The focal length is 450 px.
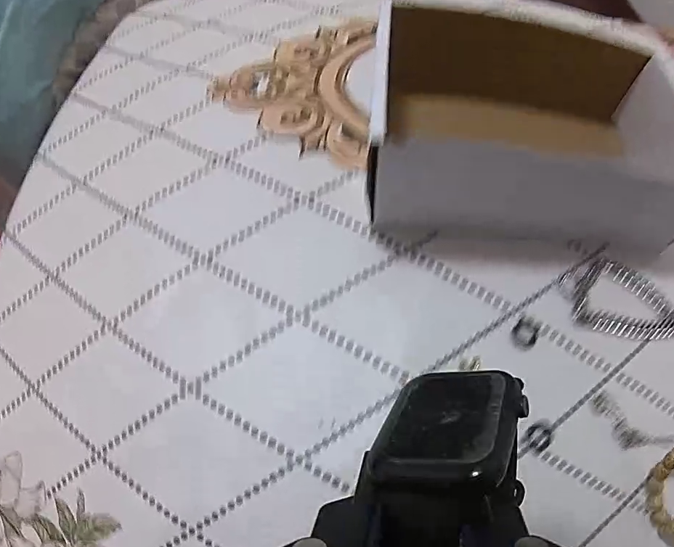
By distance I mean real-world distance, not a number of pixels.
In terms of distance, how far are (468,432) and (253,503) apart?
119mm

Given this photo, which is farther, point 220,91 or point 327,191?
point 220,91

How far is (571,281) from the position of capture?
207 millimetres

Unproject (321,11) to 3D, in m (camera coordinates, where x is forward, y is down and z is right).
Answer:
(0.321, -0.216, -0.022)

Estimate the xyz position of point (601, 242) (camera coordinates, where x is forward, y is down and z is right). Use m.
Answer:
(0.217, -0.022, 0.145)

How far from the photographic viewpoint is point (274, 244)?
0.729ft

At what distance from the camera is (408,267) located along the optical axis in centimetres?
21.3

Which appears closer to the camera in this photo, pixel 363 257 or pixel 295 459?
pixel 295 459

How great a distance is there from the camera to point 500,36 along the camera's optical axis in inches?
9.35

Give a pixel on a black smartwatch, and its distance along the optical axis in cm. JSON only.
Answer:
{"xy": [449, 428], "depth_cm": 9.3}

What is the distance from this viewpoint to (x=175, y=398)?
19.0 centimetres

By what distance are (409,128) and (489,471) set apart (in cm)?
21.4

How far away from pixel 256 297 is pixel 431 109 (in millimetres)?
156

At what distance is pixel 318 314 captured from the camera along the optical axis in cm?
20.4

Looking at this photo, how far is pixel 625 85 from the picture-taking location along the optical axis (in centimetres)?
24.0

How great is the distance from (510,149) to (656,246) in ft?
0.416

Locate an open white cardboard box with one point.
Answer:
(529, 145)

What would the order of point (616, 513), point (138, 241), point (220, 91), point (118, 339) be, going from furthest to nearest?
point (220, 91) → point (138, 241) → point (118, 339) → point (616, 513)

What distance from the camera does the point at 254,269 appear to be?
0.217 metres
